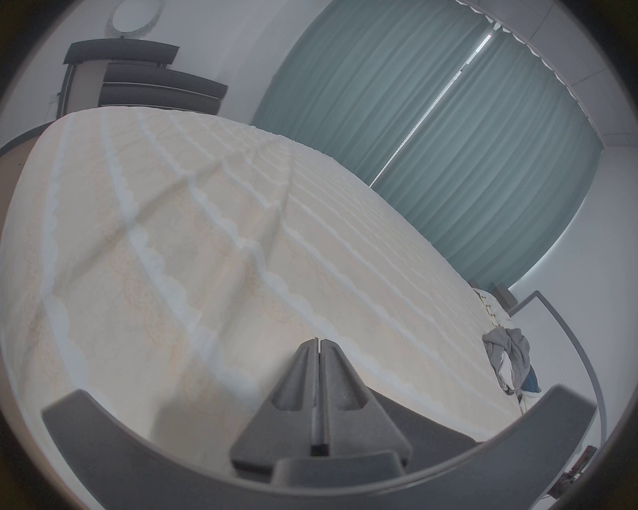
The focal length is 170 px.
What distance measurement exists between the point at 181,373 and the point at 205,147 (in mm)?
318

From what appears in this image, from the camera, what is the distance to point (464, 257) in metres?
1.275

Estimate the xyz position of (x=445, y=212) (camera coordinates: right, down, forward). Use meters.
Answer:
(1.081, -0.366, 1.235)

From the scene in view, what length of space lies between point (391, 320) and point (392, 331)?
0.057 feet

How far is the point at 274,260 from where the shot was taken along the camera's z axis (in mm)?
160

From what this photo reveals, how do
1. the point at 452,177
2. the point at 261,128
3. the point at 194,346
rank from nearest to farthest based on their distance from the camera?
the point at 194,346
the point at 452,177
the point at 261,128

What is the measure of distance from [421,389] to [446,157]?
5.318ft

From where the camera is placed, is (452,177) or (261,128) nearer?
(452,177)

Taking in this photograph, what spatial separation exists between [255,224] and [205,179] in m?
0.092

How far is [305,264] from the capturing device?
0.595ft

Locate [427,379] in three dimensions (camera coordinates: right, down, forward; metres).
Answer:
(0.131, 0.148, 0.156)

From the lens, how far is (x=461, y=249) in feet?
4.142

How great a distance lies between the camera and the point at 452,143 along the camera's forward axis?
1.006m

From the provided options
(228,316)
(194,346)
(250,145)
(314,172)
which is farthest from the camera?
(314,172)

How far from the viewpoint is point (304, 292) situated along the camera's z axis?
155 millimetres

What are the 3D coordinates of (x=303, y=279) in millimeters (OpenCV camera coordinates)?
(-14, 23, 165)

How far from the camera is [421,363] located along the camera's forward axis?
17.1 centimetres

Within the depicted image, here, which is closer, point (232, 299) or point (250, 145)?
point (232, 299)

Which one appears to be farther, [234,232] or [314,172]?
[314,172]

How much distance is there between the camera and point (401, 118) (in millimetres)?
1109

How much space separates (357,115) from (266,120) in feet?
3.454

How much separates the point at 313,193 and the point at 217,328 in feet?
1.032

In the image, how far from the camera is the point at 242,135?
380mm
